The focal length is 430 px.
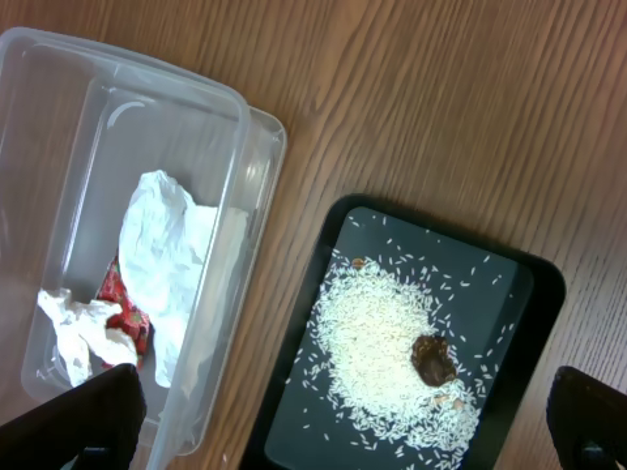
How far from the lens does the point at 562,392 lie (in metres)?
0.09

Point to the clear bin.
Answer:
[85, 223]

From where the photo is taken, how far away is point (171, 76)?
282 mm

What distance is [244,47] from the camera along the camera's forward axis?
0.37m

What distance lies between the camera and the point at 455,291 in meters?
0.35

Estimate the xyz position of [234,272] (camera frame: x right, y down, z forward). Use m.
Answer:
(-0.067, 0.032, 0.370)

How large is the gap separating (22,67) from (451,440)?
0.45 metres

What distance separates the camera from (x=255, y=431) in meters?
0.40

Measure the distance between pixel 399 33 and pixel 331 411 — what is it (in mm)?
334

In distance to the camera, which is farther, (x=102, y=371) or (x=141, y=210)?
(x=102, y=371)

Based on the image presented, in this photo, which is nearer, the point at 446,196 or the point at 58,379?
the point at 446,196

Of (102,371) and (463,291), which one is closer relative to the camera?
(463,291)

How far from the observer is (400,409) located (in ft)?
1.21

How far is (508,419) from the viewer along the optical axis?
13.80 inches

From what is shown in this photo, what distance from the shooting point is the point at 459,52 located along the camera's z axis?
0.34 meters

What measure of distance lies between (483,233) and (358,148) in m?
0.13

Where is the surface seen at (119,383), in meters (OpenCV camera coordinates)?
(-0.039, 0.030, 0.089)

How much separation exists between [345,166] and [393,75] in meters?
0.09
